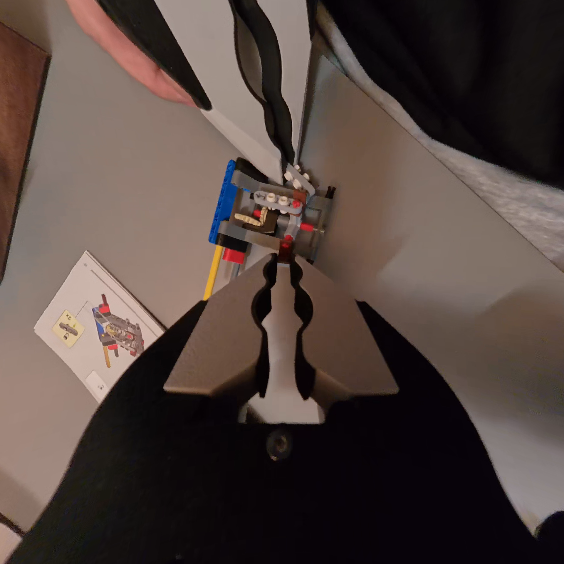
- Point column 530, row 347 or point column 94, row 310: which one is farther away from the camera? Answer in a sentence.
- When point column 530, row 347 and point column 94, row 310 are compared by camera distance, the farther is point column 94, row 310.
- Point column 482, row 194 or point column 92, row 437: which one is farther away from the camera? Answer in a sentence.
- When point column 482, row 194 and point column 92, row 437 are compared by camera distance, the farther is point column 482, row 194.
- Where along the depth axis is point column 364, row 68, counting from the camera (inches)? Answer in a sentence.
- Point column 364, row 68 lies at roughly 7.1 in from the camera.
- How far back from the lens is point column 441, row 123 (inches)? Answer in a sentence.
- Along the camera's viewing axis, point column 441, row 123 is 6.6 in out.
